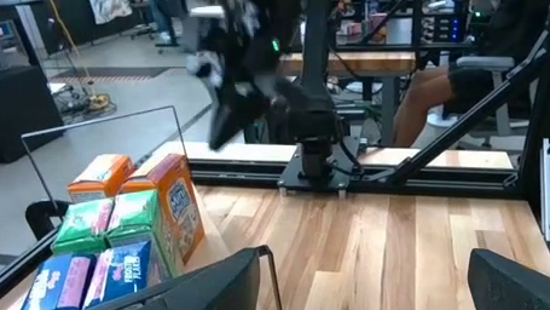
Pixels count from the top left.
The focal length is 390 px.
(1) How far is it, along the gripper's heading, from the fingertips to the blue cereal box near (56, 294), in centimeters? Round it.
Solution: 14 cm
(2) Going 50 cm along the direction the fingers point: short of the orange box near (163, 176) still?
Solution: no
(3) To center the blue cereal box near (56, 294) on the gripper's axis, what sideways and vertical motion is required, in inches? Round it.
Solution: left: 8 in; down: 4 in
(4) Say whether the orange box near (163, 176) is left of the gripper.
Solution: yes
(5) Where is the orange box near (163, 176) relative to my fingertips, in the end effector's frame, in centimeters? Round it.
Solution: left: 20 cm; down: 7 cm; forward: 32 cm
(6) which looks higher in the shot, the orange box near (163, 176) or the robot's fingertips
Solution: the orange box near (163, 176)
